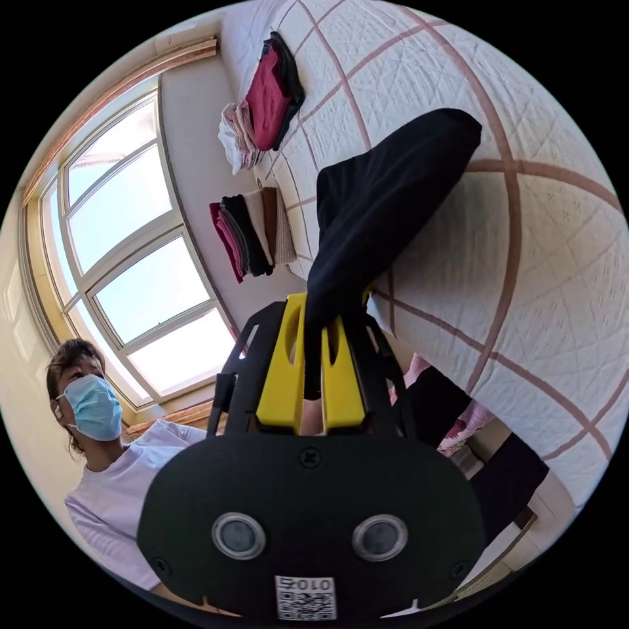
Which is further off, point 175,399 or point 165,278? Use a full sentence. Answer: Ranking point 175,399 and point 165,278 by depth, the farther comes out as point 175,399.
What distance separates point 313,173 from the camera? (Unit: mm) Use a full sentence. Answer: From where the picture was taken, point 313,173 is about 330 millimetres away.
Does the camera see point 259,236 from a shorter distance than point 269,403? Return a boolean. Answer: False
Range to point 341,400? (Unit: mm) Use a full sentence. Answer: The picture puts point 341,400 at a depth of 67 millimetres.
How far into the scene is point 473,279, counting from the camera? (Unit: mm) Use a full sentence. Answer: Seen from the camera, point 473,279 lies at a depth of 144 millimetres.
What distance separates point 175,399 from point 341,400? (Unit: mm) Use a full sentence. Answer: The straight-line distance between point 175,399 and point 341,400 is 2329 millimetres.
